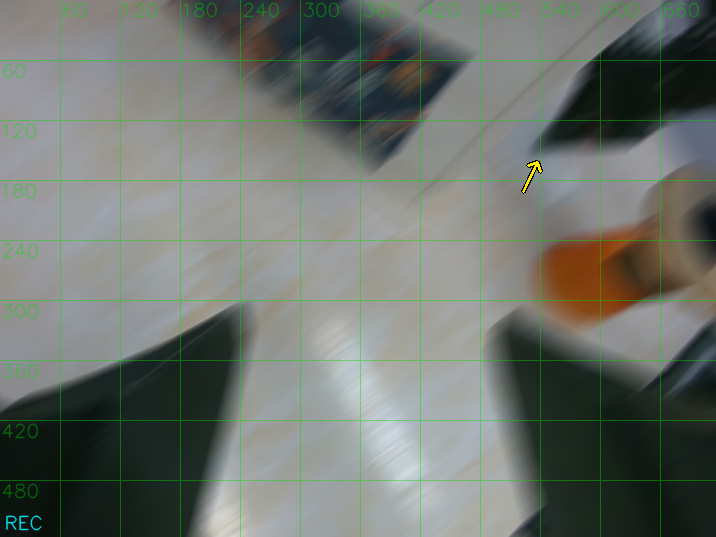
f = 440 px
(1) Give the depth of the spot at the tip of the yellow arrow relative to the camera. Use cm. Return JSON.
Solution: {"estimate_cm": 48.5}
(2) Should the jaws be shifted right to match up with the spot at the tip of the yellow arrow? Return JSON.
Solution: {"estimate": true}
